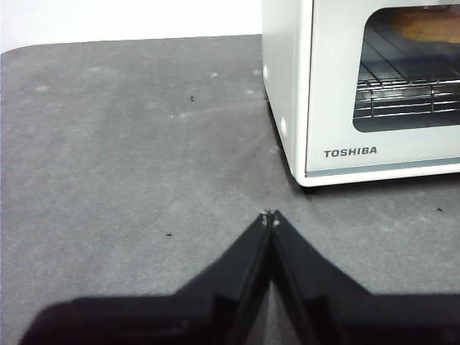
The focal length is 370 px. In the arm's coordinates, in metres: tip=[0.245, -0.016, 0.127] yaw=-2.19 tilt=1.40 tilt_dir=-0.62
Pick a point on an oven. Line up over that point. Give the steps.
Oven: at (330, 73)
Where the gripper would land: below the picture
Gap right in the picture ≈ 0.038 m
Gap up in the picture ≈ 0.138 m
Picture right, in the arm's axes = (cos(yaw), sin(yaw)) = (cos(-2.19), sin(-2.19)) = (-0.580, -0.814)
Picture up, in the arm's axes = (-sin(yaw), cos(yaw)) = (0.814, -0.580)
Move = gap right × picture right + gap up × picture up = 0.038 × (-0.580, -0.814) + 0.138 × (0.814, -0.580) = (0.090, -0.111) m
Target = tip + move = (0.245, -0.016) + (0.090, -0.111) = (0.335, -0.127) m
Length of the move = √(0.090² + (-0.111)²) = 0.143 m
Already lined up (within 0.02 m)? 0.143 ≥ 0.02, so no
